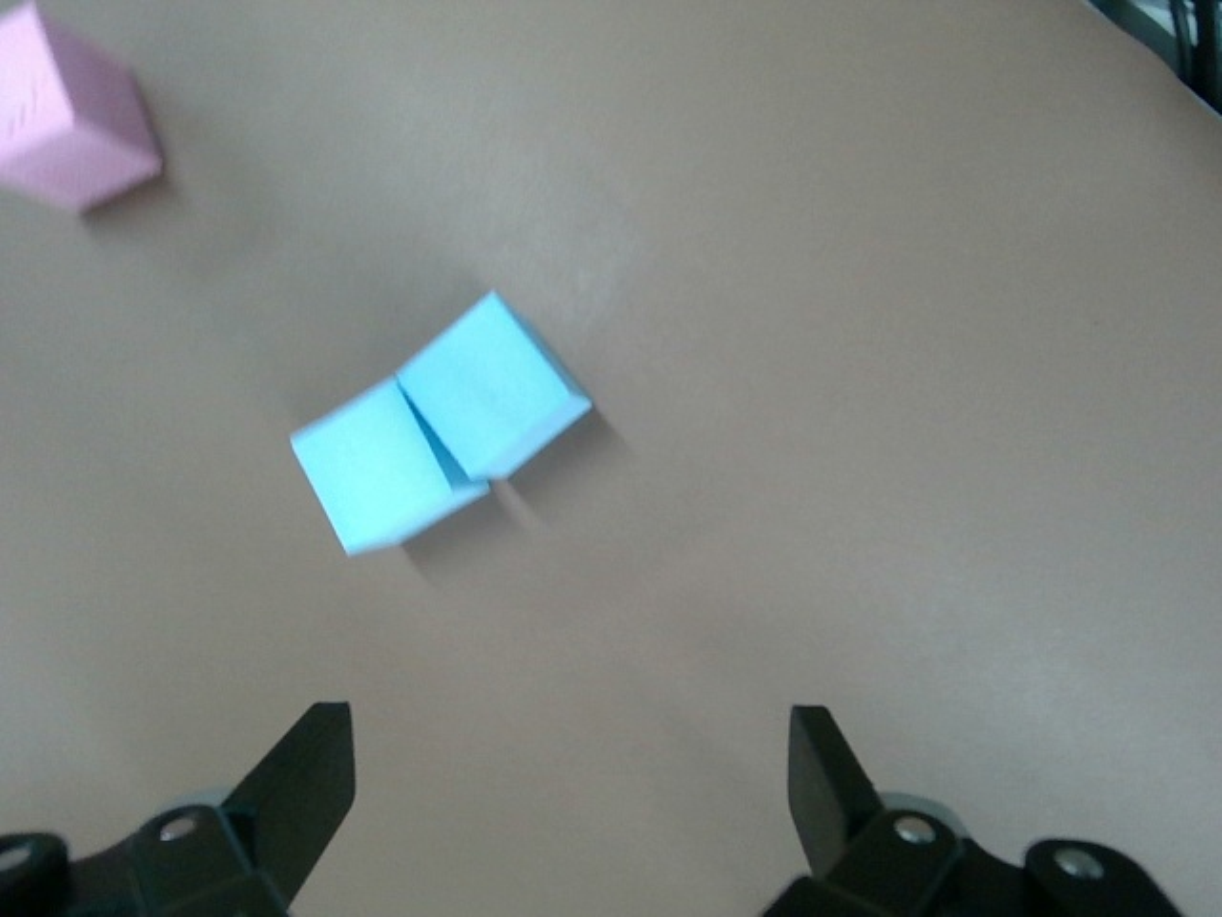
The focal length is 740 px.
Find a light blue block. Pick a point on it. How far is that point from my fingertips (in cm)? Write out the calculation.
Where the fingertips would meet: pixel (570, 746), depth ≈ 16.4 cm
Light blue block: pixel (489, 386), depth ≈ 33.6 cm
Ahead = object depth - fingertip depth = 33.6 - 16.4 = 17.2 cm
Right of the fingertips ≈ -4.7 cm
Down from the fingertips ≈ -9.8 cm
Total distance = √(ahead² + right² + down²) = √(17.2² + (-4.7)² + (-9.8)²) = 20.3 cm
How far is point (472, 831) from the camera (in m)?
0.404
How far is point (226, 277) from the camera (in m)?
0.415
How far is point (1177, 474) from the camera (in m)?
0.354
